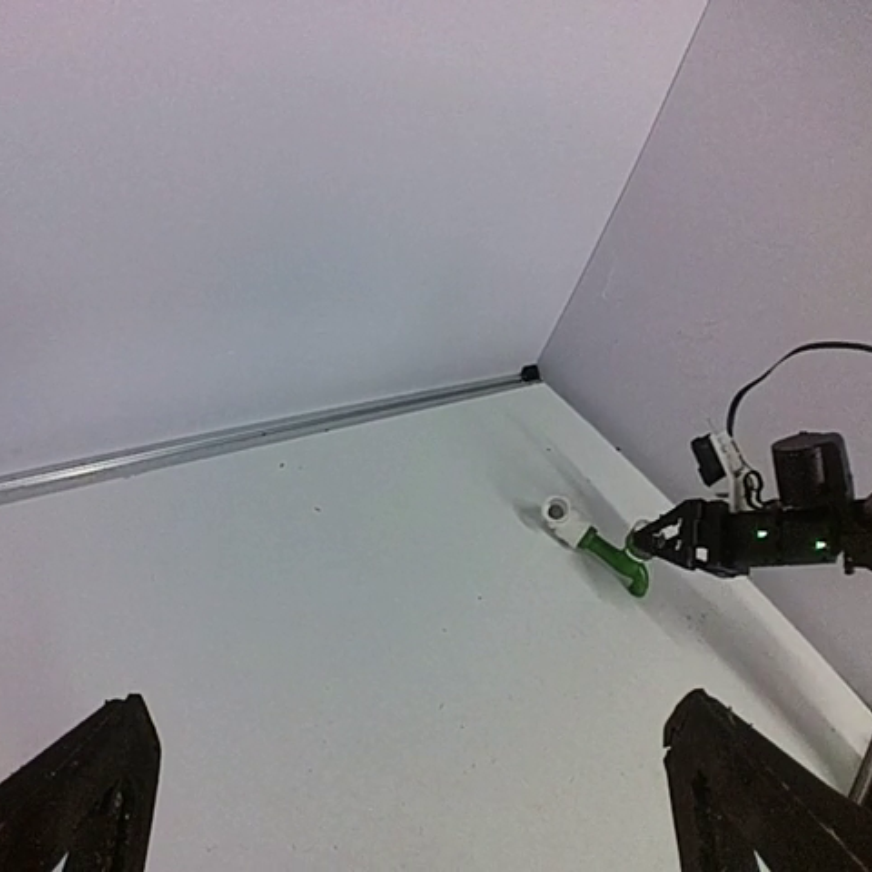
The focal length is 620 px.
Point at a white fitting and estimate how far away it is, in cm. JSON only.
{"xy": [569, 525], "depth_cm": 65.8}
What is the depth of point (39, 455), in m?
0.52
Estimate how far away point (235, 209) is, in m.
0.50
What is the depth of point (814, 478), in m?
0.46
